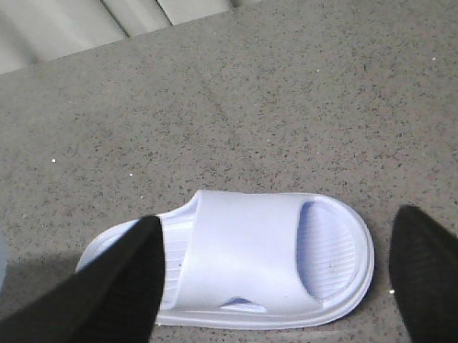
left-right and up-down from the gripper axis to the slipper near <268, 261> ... Left by 0.5 cm and down by 12.1 cm
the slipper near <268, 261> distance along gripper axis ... 14.8 cm
